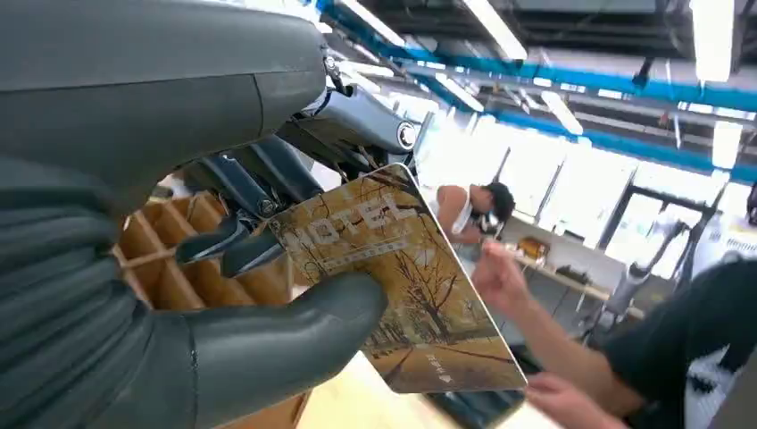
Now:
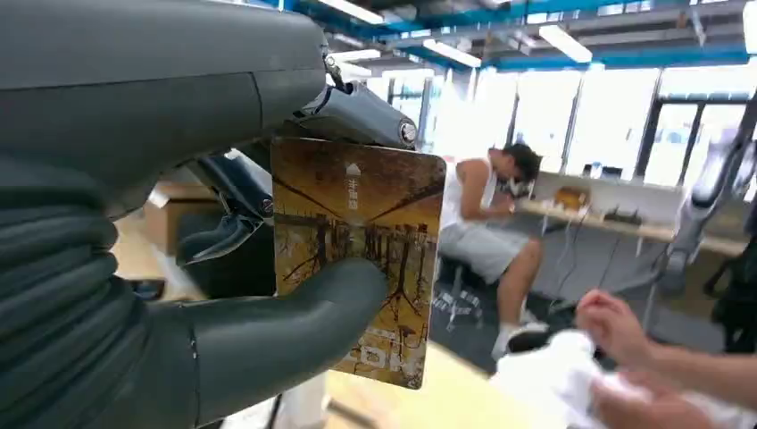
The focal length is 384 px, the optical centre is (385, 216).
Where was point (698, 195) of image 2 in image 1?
[637, 263]
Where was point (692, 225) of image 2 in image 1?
[626, 289]
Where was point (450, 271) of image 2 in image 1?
hidden
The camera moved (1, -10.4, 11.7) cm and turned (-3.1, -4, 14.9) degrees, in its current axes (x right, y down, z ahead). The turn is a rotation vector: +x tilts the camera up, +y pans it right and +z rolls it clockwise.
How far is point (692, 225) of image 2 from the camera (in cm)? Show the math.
Match in image 1: (626, 289)
Lens distortion: small
With the camera's turn undone = (626, 289) rotated by (3.1, 4, -14.9) degrees = (672, 200)
Disparity in y = 200 − 225 = -25 px
Pixels from centre = 200 − 216 = -16 px
Depth = (focal length × move down − pixels from centre × move ahead) / disparity = (384 × (-10.4) − (-16) × 11.7) / (-25) = (-3993.6 − (-187.2)) / (-25) = -3806.4 / (-25) = 152.3 cm
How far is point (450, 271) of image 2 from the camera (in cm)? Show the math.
Match in image 1: hidden, so can't triangulate
Depth by eye ≈ 241.9 cm
